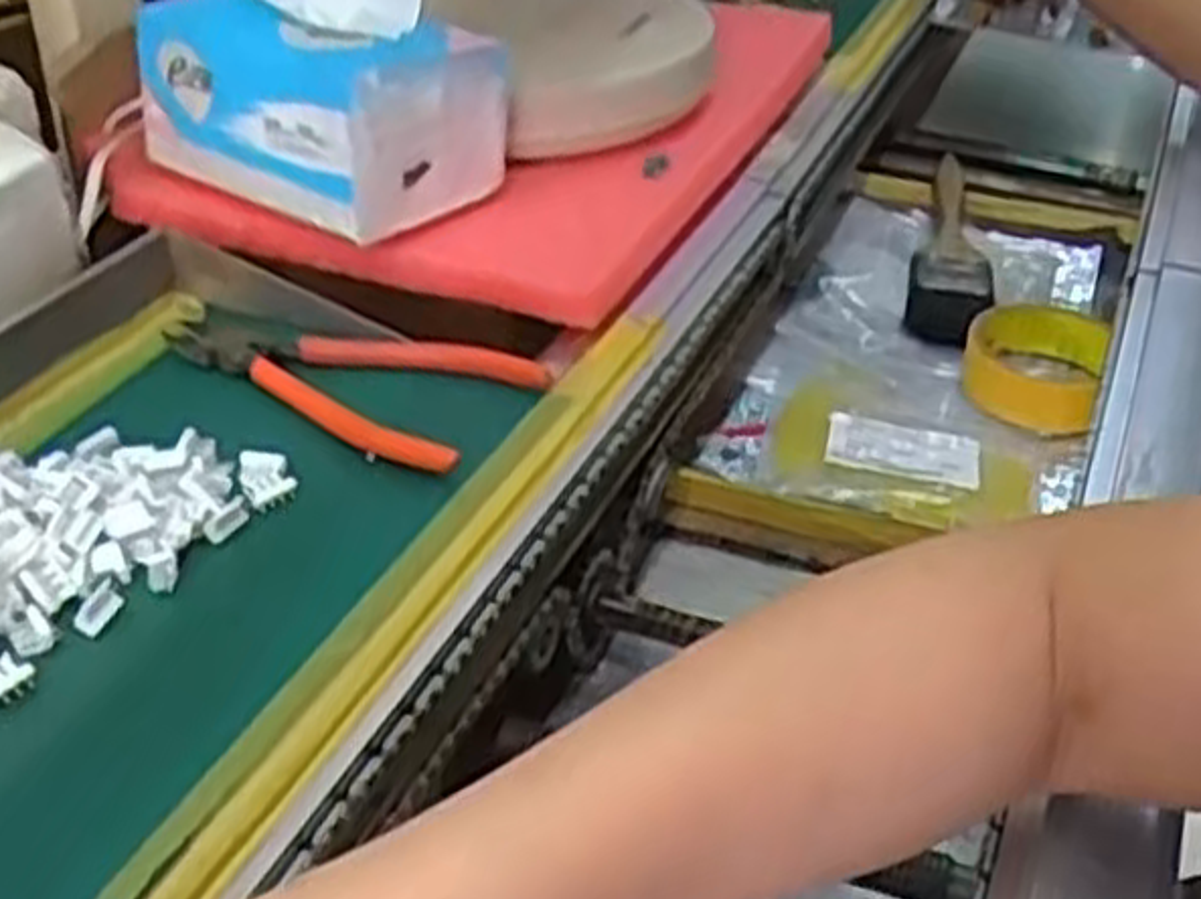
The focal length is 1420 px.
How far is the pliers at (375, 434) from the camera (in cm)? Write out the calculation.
Opposite edges: (166, 336), (549, 385)
True size across the view ≈ 15.0 cm
Apparent size = sqrt((549 - 166)^2 + (385 - 336)^2) = 386 px
Distance = focal length * true size / apparent size = 1420 * 15.0 / 386 = 55.2 cm
